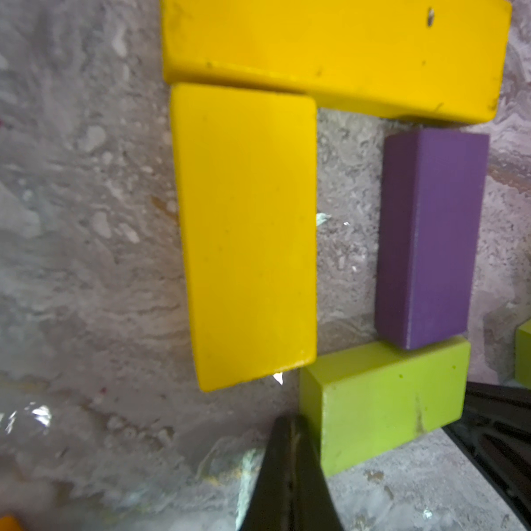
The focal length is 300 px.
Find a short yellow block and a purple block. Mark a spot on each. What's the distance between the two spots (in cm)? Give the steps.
Short yellow block: at (245, 234), depth: about 6.4 cm
Purple block: at (427, 238), depth: about 8.6 cm
Offset in the image plane: about 4.9 cm
Depth offset = 8.6 - 6.4 = 2.2 cm
Straight-line distance = sqrt(offset in the image plane^2 + depth offset^2) = sqrt(4.9^2 + 2.2^2) = 5.4 cm
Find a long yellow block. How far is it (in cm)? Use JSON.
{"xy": [333, 55], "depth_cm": 6.4}
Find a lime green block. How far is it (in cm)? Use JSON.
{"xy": [383, 400], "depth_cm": 9.2}
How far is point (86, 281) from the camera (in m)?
0.067
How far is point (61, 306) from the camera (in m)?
0.066
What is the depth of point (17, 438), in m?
0.068
